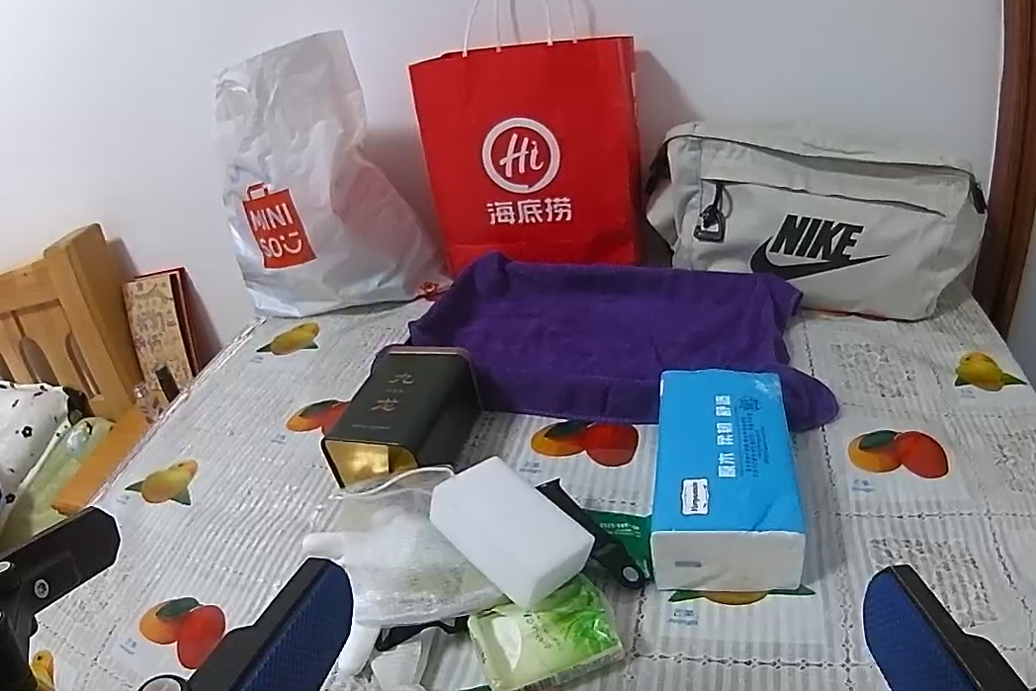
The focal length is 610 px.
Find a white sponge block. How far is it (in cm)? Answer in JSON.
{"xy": [526, 547], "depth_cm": 31.2}
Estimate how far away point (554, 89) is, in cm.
56.9
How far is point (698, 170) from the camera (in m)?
0.607
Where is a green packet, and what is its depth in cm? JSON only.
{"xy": [543, 649], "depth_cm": 29.8}
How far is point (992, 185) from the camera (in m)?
0.670
